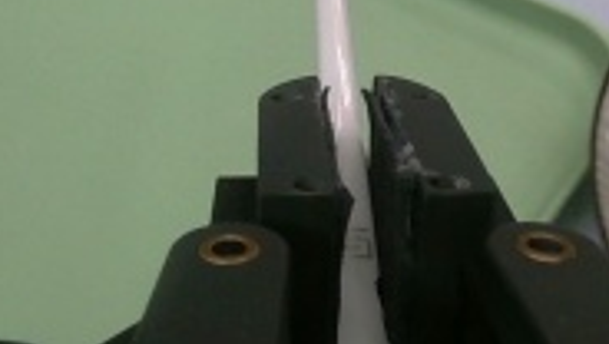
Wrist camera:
what is distance of point (x=153, y=51) to the camera
28.9 cm
camera to point (x=494, y=90) distance pls
23.9 cm
What's the depth to point (x=61, y=176)?
26.9 cm
Compare the depth of point (x=600, y=223) and point (x=61, y=71); which is closer to the camera?
Point (x=600, y=223)
If I'm looking through this camera, how far away is point (x=170, y=84)?
27.7 cm
If I'm looking through this camera, how far away is point (x=398, y=180)?
8.7 cm
What is the true 3D distance from point (x=153, y=51) to point (x=398, y=180)?
22.1 cm
Kindly provide the distance between point (x=61, y=176) and point (x=61, y=71).
5.3 cm
